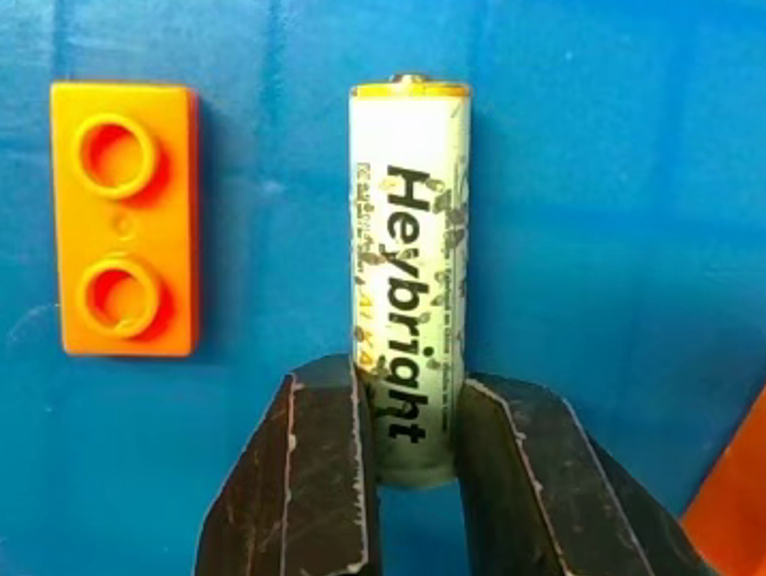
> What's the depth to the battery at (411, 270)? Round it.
10 cm or so.
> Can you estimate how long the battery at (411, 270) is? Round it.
Somewhere around 5 cm.
